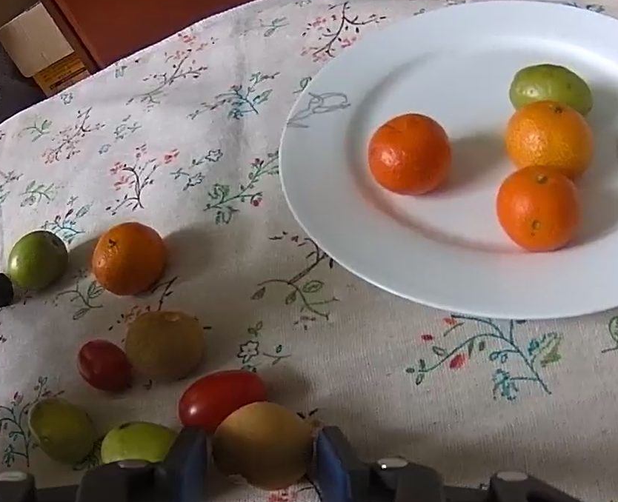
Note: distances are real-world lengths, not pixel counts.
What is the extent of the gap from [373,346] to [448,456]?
0.047 meters

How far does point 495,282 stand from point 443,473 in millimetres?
64

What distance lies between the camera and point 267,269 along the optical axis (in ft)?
0.743

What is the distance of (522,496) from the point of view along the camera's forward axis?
0.079 meters

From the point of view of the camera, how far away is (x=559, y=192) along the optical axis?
0.555 feet

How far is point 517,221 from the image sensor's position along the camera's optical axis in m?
0.177

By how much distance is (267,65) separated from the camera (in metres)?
0.332

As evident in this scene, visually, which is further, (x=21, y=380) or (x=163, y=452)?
(x=21, y=380)

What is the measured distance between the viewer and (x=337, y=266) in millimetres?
216

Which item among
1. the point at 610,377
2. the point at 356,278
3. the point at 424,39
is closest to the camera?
the point at 610,377

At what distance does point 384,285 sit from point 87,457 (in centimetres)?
12.9

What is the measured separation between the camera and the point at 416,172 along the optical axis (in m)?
0.203

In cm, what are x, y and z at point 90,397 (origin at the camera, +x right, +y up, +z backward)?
(-9.0, -6.0, -20.9)

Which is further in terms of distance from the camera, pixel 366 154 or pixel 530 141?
pixel 366 154

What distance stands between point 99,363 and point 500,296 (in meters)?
0.151

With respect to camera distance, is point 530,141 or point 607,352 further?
point 530,141

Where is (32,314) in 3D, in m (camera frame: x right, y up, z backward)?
(-0.143, -0.031, -0.259)

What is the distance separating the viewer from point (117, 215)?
11.34 inches

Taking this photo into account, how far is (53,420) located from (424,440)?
0.134 m

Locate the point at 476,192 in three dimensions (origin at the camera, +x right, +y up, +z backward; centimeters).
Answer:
(6.6, 2.4, -21.0)

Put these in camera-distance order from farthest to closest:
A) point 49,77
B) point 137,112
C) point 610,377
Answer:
point 49,77, point 137,112, point 610,377

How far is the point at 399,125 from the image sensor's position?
8.16 inches

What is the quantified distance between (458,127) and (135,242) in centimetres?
15.1
